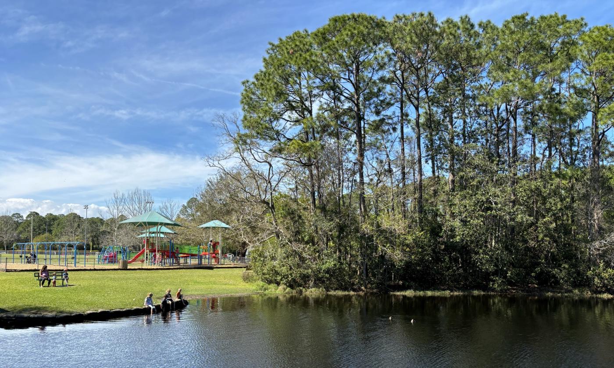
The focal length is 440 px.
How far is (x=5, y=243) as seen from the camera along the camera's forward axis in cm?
6606

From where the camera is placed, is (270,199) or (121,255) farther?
(121,255)

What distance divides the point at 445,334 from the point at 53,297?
15.5m

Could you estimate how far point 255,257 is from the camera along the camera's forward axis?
28.0 m

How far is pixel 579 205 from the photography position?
90.4 feet

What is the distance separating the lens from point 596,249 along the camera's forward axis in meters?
25.8

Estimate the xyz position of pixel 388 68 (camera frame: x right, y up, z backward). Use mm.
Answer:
(5435, 7749, -29203)

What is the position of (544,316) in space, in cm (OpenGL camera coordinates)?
(1027, -576, -1891)

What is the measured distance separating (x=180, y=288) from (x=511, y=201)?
2045cm

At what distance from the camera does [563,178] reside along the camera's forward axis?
29734 mm

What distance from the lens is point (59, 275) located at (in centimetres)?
2270

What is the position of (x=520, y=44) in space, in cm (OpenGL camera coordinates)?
(1426, 935, -2916)

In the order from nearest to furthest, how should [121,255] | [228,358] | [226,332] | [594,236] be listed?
[228,358]
[226,332]
[594,236]
[121,255]

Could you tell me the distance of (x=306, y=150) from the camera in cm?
2577

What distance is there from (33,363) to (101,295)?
903 centimetres

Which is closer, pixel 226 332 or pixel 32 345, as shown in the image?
pixel 32 345

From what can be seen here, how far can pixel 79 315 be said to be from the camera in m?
15.2

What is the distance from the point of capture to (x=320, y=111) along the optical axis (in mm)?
29656

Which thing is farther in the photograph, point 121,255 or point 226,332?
point 121,255

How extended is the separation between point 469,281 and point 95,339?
22.7 meters

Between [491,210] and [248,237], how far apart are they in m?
21.7

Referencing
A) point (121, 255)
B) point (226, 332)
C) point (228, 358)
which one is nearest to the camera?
point (228, 358)

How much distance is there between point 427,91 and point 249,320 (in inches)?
850
